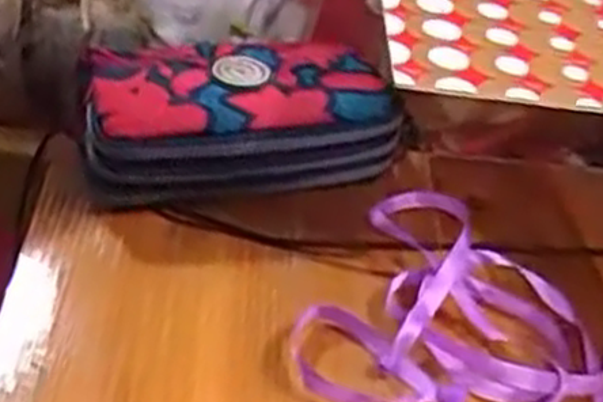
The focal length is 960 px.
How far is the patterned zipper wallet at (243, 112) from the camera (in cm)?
56.2
